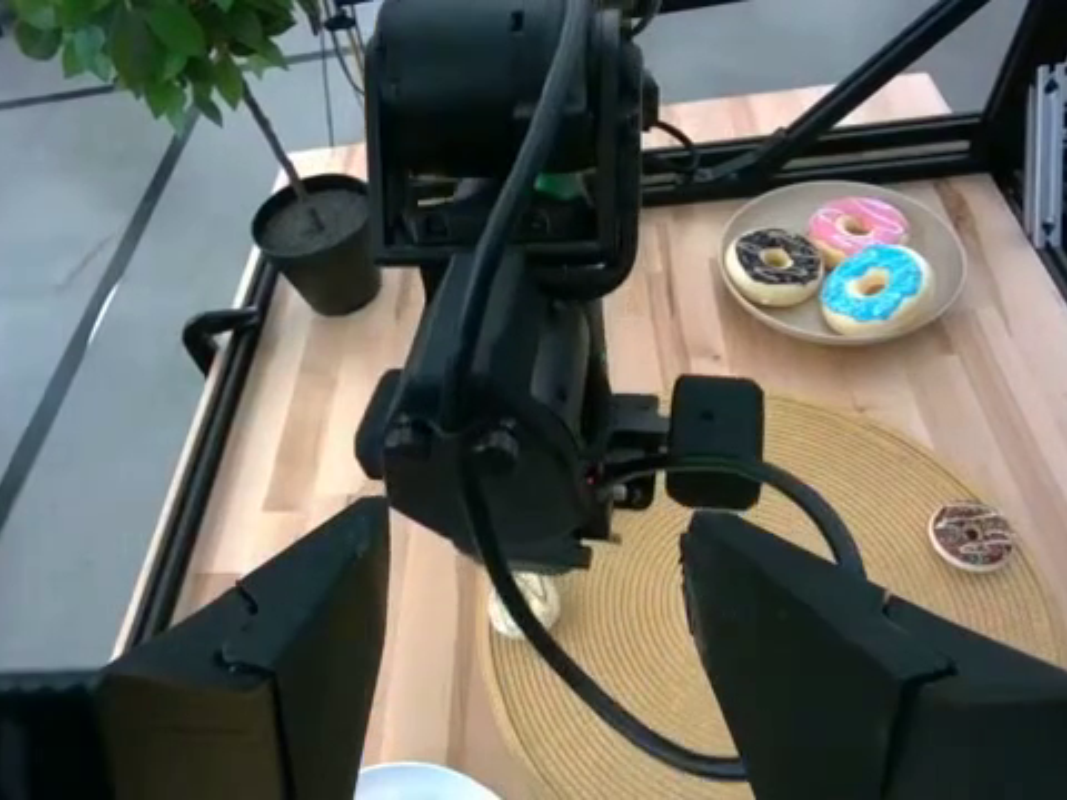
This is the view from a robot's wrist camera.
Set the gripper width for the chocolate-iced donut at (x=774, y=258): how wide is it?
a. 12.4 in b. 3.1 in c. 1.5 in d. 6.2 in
b
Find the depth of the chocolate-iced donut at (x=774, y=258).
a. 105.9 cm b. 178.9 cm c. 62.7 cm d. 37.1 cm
c
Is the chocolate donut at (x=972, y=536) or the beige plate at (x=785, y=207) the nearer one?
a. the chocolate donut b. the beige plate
a
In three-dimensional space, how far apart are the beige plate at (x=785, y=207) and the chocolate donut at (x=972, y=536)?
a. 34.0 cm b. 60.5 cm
a
